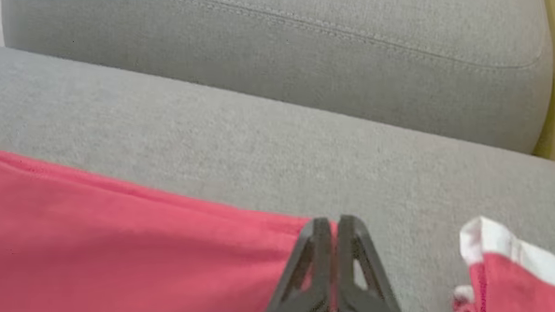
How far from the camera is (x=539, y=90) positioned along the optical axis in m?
0.419

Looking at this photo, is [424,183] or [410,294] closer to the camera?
[410,294]

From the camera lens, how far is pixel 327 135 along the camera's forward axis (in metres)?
0.296

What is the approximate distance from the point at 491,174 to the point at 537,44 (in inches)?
8.90

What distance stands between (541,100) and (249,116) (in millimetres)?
295

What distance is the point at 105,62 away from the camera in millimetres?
463

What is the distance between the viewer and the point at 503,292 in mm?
151

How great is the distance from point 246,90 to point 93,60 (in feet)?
0.486

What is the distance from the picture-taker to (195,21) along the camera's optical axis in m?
0.444

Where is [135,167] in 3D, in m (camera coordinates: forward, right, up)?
(0.252, -0.074, -0.007)

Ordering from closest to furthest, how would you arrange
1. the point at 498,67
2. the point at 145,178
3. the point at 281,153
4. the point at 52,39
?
the point at 145,178 < the point at 281,153 < the point at 498,67 < the point at 52,39

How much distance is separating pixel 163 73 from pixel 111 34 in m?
0.058

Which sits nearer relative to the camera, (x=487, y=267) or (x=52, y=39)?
(x=487, y=267)

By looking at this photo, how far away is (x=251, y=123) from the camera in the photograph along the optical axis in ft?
0.978

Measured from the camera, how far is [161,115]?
0.294 meters

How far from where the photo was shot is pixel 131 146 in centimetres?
26.6

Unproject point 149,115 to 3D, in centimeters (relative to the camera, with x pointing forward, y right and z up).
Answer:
(29.2, -7.7, 2.4)

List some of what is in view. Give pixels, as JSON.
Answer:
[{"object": "garment", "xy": [10, 289]}]
